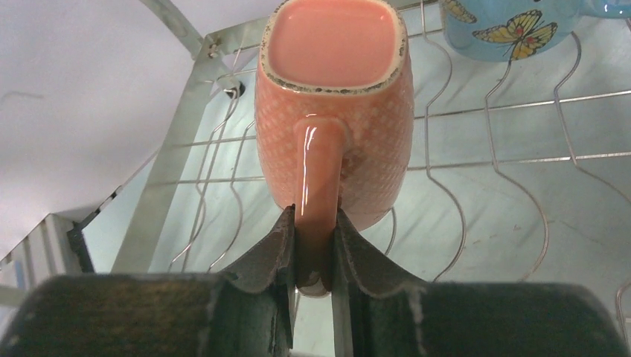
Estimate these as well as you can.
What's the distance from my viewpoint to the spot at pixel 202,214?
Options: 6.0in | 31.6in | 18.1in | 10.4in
10.4in
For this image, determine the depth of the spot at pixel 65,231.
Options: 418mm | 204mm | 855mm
418mm
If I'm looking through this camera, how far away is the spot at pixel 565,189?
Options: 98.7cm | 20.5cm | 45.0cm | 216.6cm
20.5cm
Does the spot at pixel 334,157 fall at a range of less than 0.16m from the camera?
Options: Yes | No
Yes
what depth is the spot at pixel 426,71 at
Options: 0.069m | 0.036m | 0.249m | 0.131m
0.249m
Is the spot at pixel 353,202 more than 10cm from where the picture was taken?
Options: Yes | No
Yes
